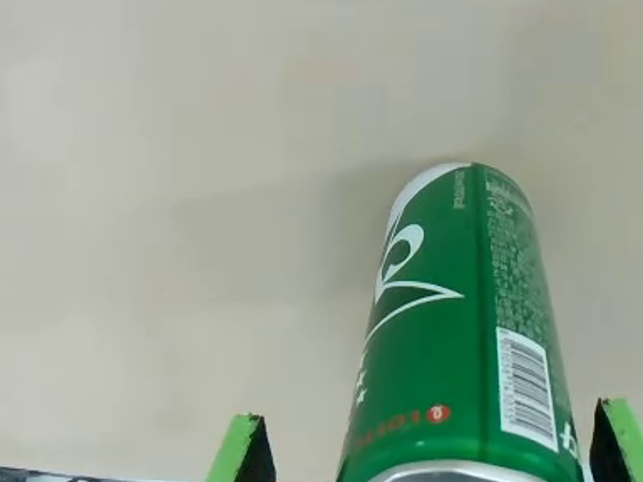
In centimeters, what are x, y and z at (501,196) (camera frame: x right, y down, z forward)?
(5.0, -1.2, 16.5)

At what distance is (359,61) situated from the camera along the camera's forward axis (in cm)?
19.9

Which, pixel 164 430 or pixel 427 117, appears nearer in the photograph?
pixel 427 117

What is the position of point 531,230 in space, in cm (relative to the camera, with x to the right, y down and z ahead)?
(5.8, -0.3, 16.1)

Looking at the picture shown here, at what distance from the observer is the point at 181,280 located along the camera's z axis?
0.879 ft

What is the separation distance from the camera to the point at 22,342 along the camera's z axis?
0.33 meters

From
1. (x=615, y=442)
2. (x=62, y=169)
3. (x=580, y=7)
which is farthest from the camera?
(x=62, y=169)

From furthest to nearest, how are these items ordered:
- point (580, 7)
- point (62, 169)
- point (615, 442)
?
point (62, 169) → point (580, 7) → point (615, 442)

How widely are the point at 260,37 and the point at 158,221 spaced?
94 mm

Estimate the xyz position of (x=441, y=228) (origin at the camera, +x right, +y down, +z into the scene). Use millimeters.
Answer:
(30, -3, 150)

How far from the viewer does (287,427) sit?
0.30 meters

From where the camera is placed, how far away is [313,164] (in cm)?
22.3

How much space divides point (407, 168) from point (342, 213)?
3.2 centimetres

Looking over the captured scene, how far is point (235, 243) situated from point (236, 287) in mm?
22

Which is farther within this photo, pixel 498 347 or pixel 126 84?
pixel 126 84

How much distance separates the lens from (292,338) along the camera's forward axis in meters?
0.27

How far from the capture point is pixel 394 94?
0.20 metres

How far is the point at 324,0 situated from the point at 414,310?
0.12m

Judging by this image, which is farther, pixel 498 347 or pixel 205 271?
pixel 205 271

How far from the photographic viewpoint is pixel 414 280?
0.446 ft

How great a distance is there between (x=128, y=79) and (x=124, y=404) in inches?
7.52

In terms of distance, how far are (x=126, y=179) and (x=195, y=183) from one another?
3.2cm

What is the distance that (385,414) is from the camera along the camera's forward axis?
0.11 meters
